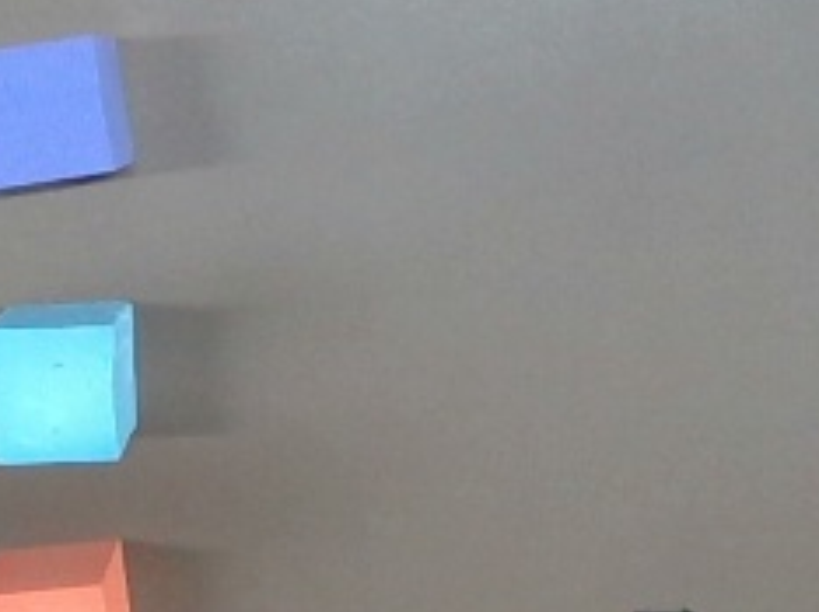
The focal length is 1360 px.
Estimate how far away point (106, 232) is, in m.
0.649
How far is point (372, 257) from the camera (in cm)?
64.8
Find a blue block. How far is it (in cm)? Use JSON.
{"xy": [47, 106], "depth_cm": 58.4}
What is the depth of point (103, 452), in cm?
59.2
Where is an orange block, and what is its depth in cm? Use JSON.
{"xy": [47, 606], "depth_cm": 60.3}
